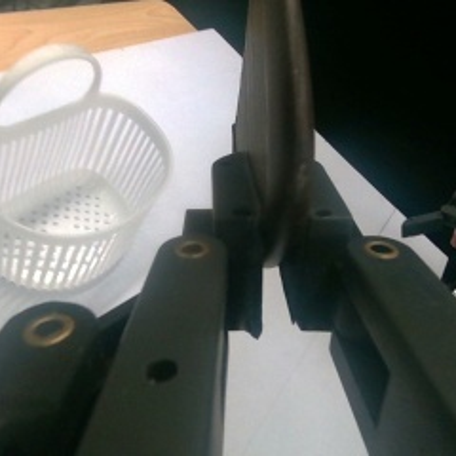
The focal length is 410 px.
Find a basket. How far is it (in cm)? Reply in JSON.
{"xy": [65, 170], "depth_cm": 34.7}
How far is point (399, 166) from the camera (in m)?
0.764
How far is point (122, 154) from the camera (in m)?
0.342
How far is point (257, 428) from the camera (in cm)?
32.4
